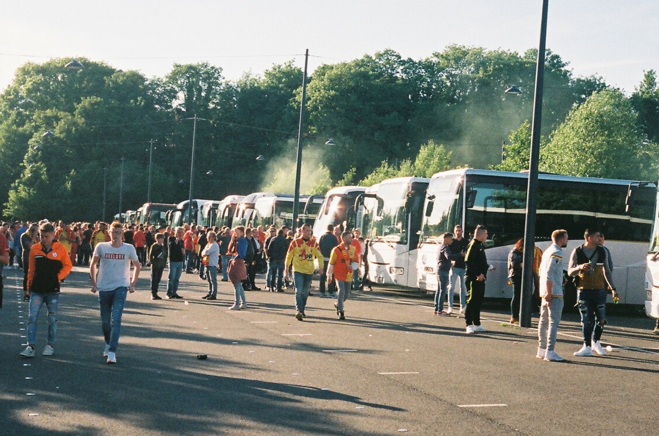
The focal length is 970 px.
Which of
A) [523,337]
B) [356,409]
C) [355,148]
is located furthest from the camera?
[355,148]

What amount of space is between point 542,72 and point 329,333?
7611 mm

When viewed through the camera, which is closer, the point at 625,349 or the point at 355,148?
the point at 625,349

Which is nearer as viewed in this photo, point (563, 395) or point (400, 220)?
point (563, 395)

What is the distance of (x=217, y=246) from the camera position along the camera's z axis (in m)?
23.6

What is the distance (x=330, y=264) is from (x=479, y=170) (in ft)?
16.2

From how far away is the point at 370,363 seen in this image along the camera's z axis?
12559 millimetres

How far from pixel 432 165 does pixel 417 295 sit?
31717 mm

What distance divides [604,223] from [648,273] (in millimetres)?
7667

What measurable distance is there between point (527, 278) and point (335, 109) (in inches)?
2212

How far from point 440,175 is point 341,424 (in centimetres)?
1800

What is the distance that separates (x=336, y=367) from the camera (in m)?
12.0

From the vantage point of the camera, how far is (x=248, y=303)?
23.3 metres

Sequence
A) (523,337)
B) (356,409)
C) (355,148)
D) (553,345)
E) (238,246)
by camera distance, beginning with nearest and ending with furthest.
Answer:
1. (356,409)
2. (553,345)
3. (523,337)
4. (238,246)
5. (355,148)

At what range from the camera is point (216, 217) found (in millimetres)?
55753

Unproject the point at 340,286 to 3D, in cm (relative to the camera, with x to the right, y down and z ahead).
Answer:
(22, 138, 1944)

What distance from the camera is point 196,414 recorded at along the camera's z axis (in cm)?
858

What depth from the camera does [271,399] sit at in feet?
31.2

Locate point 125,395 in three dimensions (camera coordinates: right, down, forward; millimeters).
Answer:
(-2010, 1759, 9482)

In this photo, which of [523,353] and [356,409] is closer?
[356,409]

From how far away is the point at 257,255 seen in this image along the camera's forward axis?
102 feet

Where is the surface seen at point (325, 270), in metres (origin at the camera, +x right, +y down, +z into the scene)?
(-0.13, 1.52, 27.74)

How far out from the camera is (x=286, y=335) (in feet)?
52.0
